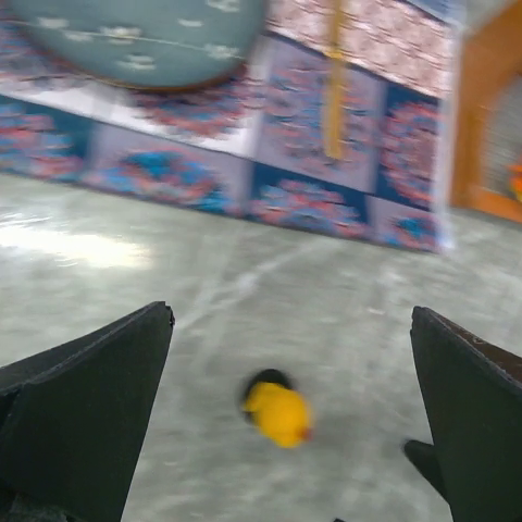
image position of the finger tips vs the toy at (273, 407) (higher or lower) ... higher
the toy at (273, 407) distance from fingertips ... 17.3 centimetres
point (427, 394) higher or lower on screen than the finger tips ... lower
